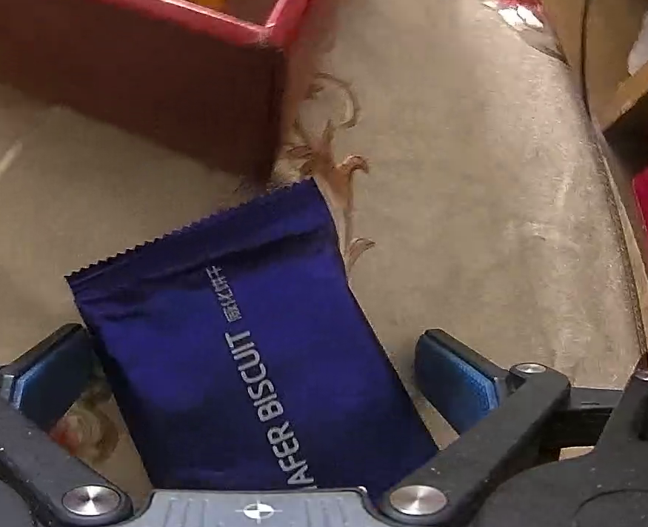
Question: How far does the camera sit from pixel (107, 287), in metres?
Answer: 0.127 m.

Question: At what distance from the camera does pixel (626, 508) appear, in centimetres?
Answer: 5.5 cm.

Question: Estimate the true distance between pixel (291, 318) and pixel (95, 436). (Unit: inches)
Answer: 2.5 in.

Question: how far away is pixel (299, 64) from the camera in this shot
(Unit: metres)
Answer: 0.126 m.

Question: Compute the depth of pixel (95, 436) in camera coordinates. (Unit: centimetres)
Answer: 13.5 cm.

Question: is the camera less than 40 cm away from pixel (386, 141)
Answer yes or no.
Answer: Yes.

